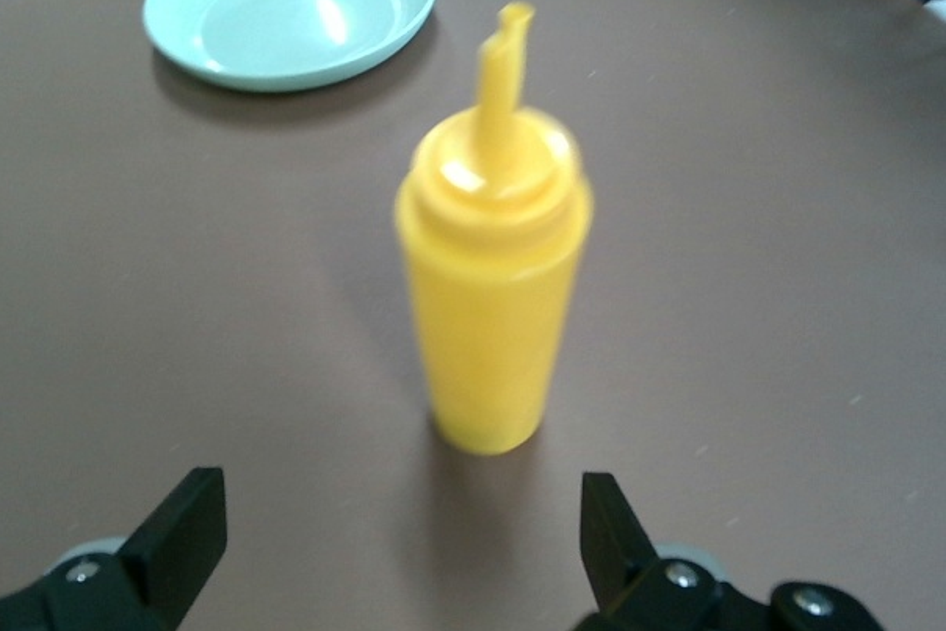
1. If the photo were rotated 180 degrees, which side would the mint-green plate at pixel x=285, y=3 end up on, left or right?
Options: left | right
right
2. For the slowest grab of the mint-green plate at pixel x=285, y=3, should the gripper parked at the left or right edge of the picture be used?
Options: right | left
right
